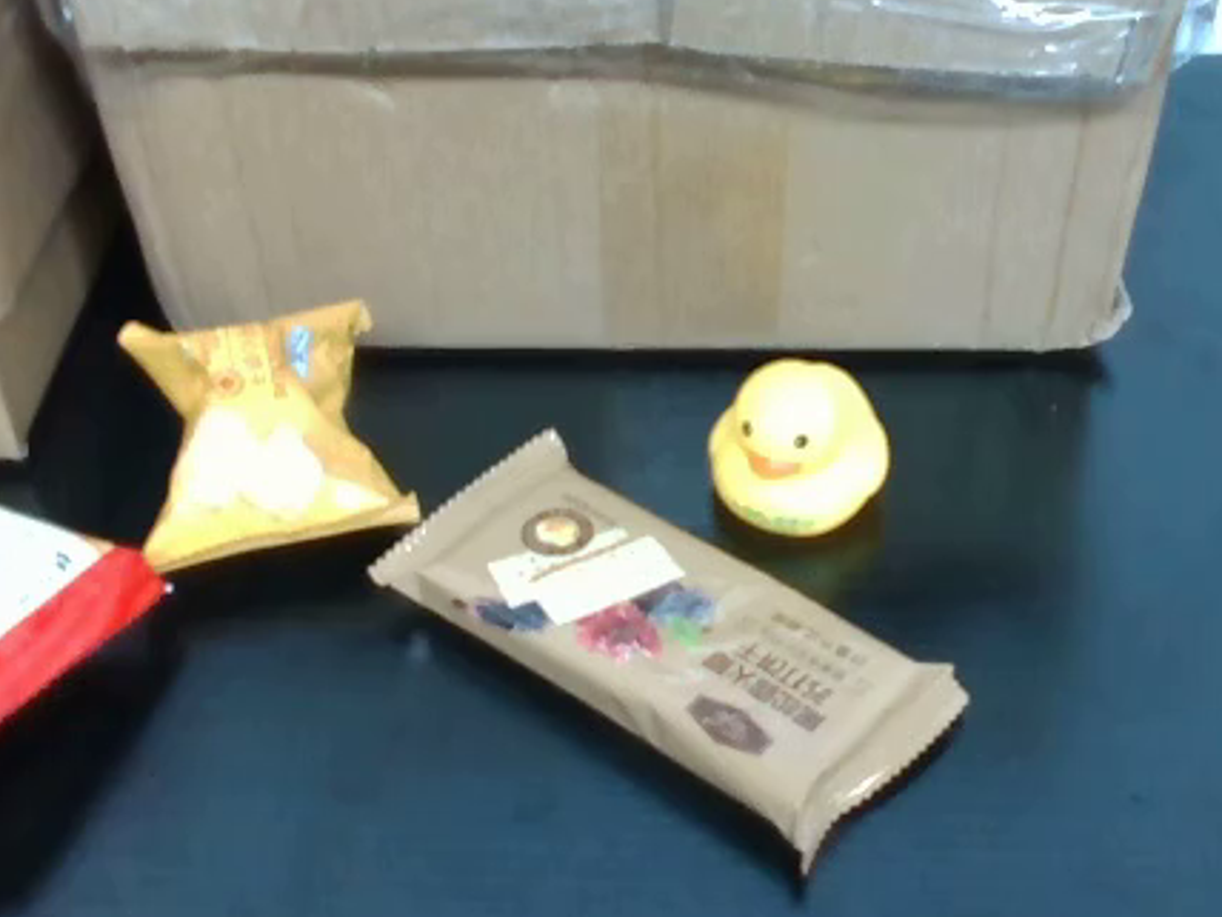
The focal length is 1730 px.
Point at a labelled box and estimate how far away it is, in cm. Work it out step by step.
Position in the image: (640, 89)
Opposite edges: (78, 61), (1174, 61)
Apparent span = 1174 − 78 = 1096 px
Physical span ≈ 27.6 cm
Distance = focal length × physical span / apparent span = 1730 × 27.6 / 1096 = 43.6 cm
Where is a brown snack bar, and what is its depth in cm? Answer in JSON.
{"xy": [669, 644], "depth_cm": 40.4}
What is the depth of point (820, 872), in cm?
38.1
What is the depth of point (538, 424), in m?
0.492
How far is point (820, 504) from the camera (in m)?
0.447
